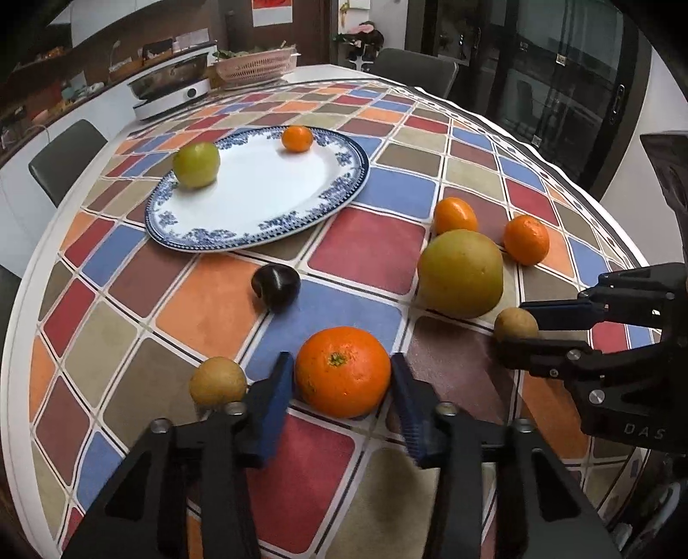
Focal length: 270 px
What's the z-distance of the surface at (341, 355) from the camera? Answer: About 99mm
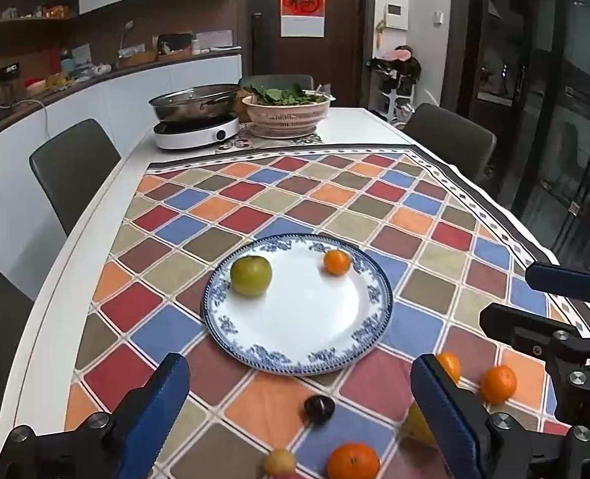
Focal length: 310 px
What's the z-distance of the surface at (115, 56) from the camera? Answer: About 1629mm
